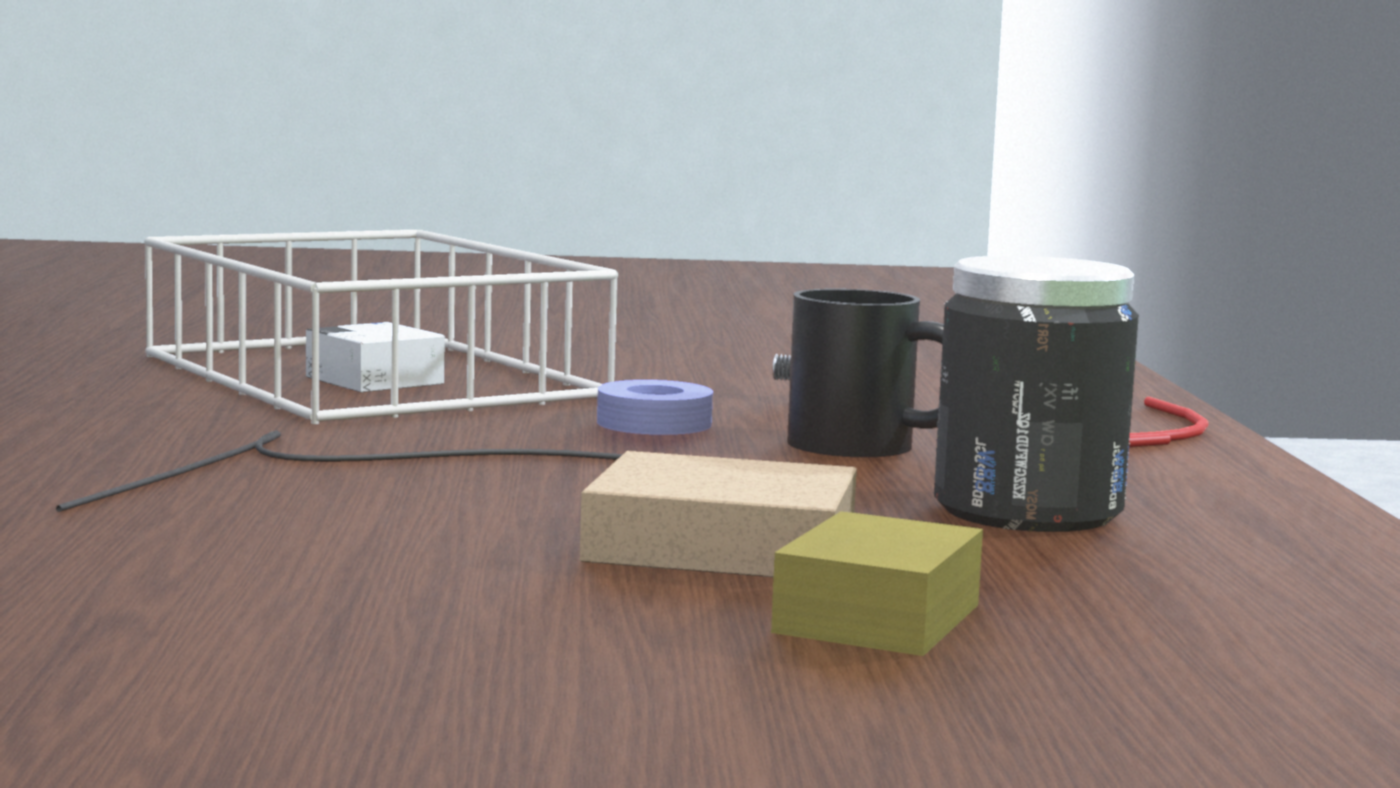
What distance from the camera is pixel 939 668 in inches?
27.60

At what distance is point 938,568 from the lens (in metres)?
0.722

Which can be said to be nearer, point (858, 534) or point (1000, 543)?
point (858, 534)

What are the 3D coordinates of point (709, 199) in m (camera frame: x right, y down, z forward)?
(0.026, -0.531, 5.539)

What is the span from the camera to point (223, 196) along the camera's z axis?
4460 mm

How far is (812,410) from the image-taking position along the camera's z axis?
1.058 meters

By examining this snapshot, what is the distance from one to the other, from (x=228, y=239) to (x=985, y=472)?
602mm

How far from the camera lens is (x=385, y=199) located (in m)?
4.770

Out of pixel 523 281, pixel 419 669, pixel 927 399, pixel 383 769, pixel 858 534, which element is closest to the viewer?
pixel 383 769

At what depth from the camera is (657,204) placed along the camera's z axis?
5402 millimetres

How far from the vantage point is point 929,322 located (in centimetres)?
105.0

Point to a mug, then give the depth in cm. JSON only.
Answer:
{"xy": [856, 372], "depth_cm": 104.6}

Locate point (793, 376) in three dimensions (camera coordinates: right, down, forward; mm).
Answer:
(49, -9, 1071)

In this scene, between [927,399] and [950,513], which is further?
[927,399]

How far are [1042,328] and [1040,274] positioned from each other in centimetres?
2.4

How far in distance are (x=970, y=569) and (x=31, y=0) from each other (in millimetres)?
3716

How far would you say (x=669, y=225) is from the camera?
214.37 inches

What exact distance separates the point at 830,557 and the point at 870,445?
13.05 inches
